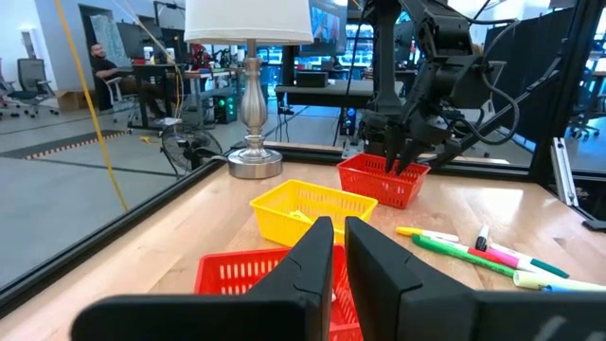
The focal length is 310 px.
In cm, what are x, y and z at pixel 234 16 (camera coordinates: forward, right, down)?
(52.1, -12.2, -26.9)

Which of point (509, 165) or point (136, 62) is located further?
point (136, 62)

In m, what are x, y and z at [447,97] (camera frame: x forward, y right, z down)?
(0.478, 0.222, -0.120)

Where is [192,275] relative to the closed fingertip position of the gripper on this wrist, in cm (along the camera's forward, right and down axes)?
(26.7, -14.9, 10.6)

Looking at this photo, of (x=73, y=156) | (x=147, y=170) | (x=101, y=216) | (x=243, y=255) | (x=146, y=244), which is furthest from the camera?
(x=73, y=156)

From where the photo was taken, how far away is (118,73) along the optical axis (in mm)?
3907

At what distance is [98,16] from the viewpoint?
14.095 ft

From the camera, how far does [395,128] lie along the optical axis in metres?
0.537

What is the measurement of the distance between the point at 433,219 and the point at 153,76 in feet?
13.556

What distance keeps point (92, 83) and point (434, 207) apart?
5.714 meters

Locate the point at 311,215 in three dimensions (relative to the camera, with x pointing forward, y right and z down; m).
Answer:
(0.509, 0.009, 0.069)

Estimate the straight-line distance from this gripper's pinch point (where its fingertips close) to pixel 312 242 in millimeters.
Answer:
27

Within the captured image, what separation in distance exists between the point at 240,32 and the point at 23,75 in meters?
5.927

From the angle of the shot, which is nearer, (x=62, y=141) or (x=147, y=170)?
(x=147, y=170)

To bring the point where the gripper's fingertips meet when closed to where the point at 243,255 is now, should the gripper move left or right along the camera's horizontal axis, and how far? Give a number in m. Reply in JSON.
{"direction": "left", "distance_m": 0.075}

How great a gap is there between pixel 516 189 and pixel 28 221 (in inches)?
112.90

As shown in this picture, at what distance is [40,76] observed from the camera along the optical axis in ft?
15.436

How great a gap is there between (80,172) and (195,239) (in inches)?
131.36

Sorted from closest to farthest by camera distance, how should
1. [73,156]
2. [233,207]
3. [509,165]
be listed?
1. [233,207]
2. [509,165]
3. [73,156]

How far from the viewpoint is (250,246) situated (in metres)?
0.437

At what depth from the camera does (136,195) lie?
260.1 centimetres

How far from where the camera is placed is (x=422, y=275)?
0.209 feet

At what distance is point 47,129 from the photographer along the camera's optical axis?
4.337 metres

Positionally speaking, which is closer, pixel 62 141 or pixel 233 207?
pixel 233 207

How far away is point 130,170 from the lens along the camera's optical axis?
3.129 metres

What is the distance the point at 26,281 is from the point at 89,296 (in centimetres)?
7.2

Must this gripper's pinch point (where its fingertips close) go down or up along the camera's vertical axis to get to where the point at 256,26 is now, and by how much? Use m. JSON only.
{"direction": "up", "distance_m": 0.274}
